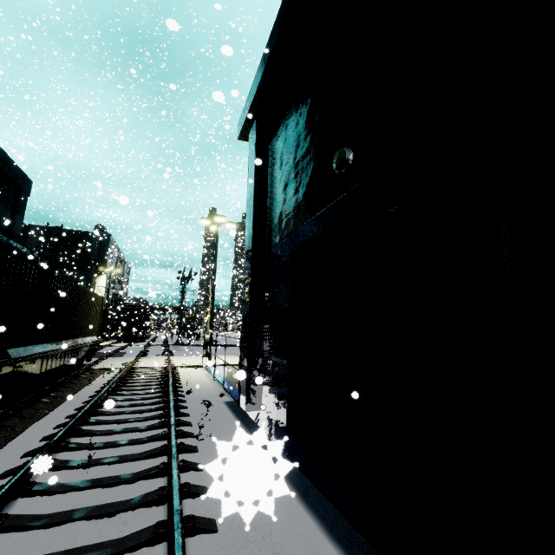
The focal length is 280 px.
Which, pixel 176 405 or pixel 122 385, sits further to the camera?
pixel 122 385

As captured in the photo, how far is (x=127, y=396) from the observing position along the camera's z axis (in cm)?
957

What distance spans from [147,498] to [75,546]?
856mm

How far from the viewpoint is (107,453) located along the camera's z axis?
530 cm

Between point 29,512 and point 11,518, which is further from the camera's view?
point 29,512

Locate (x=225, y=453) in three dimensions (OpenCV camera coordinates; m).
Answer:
(-0.10, 0.35, 0.54)

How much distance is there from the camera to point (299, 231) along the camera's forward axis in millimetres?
7008

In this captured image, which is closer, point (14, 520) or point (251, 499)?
point (251, 499)

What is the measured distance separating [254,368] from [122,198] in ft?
23.1

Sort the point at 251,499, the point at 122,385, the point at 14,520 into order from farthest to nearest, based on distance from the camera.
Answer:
the point at 122,385 > the point at 14,520 > the point at 251,499

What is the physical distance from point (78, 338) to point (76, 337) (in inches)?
5.6

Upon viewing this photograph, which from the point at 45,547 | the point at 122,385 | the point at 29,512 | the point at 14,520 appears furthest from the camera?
the point at 122,385

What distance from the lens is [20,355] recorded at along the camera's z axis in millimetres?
7547

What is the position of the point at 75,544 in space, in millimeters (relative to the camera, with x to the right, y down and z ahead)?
(-2244, 2967, 3088)

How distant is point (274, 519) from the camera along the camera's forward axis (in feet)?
1.75

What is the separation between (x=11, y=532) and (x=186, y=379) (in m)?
10.2

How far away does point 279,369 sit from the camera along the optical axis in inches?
294

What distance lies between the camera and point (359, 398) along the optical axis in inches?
193

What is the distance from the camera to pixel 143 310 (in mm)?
41500

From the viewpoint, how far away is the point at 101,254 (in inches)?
1505

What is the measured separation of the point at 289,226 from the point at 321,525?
6156 millimetres

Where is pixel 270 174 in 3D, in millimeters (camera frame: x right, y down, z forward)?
(-256, -3576, 9656)

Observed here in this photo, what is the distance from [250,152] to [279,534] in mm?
10724
